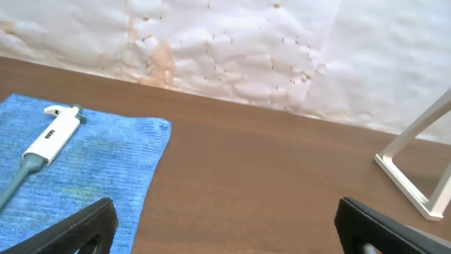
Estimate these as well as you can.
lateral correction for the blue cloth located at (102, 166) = left
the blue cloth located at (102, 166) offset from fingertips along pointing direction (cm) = 18.3
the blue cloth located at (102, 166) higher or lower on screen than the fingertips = higher
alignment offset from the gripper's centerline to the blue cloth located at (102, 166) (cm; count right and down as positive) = [-18.1, 12.0]
